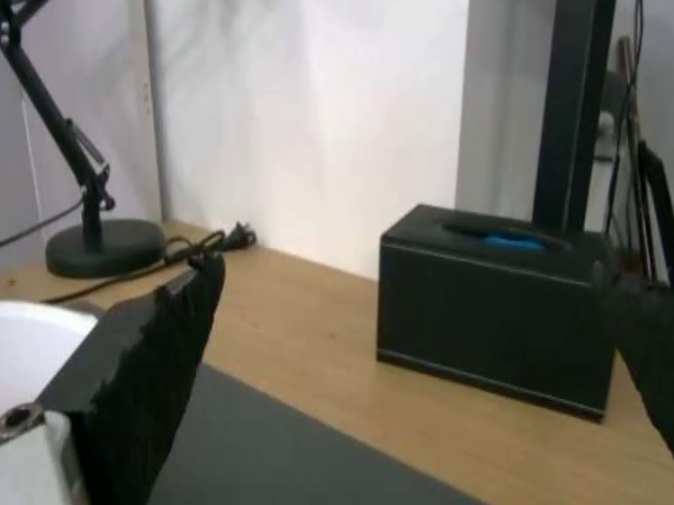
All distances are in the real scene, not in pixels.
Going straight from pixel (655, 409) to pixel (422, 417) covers 27.9 centimetres.
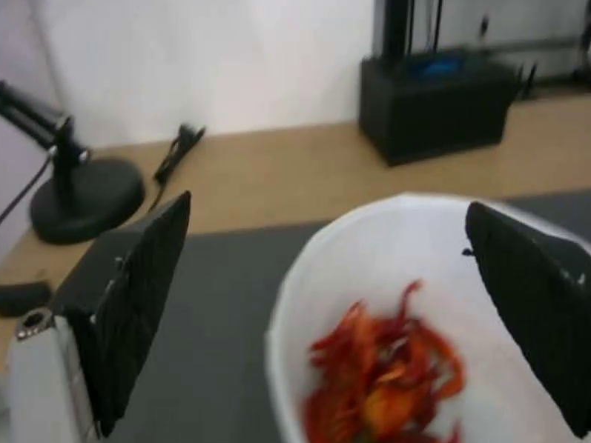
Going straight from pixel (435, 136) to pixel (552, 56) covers 301.1 centimetres.
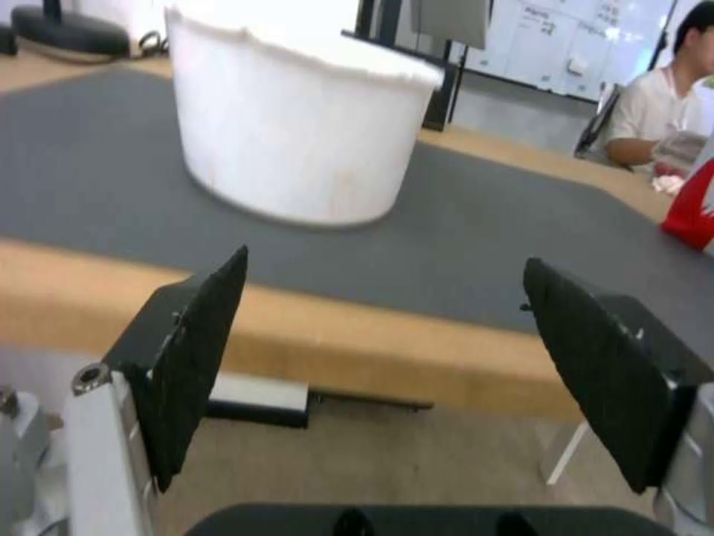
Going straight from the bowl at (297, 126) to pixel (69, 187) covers 15.9 centimetres.
